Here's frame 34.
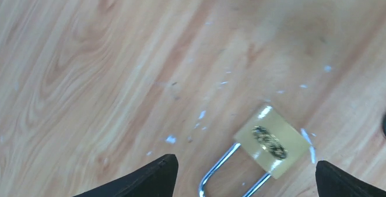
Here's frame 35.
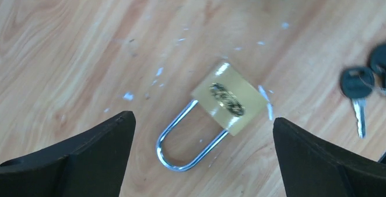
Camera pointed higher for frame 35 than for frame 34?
no

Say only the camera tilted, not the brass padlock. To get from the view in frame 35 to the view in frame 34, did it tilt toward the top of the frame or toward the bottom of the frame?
toward the top of the frame

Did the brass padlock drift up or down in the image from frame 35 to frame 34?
down

